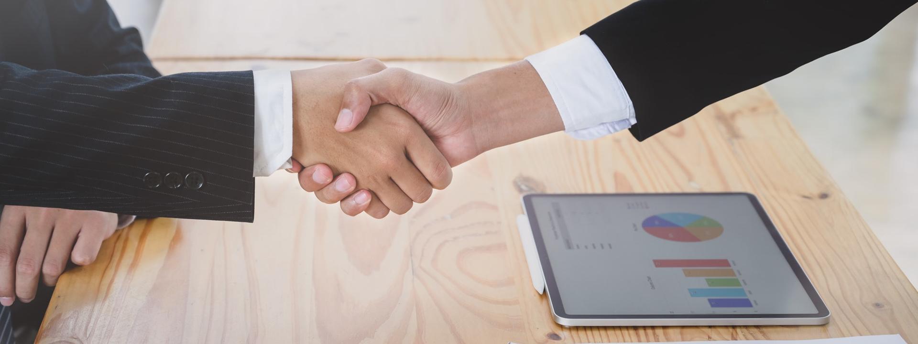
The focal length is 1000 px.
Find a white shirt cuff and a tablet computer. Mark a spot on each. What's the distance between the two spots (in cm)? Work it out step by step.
White shirt cuff: pixel (584, 89), depth: about 86.9 cm
Tablet computer: pixel (668, 262), depth: about 77.5 cm
Difference across the image: about 15.1 cm
Depth difference = 86.9 - 77.5 = 9.4 cm
Total distance = sqrt(difference across the image^2 + depth difference^2) = sqrt(15.1^2 + 9.4^2) = 17.8 cm
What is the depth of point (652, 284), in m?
0.754
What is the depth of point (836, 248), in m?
0.805
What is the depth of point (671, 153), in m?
0.929
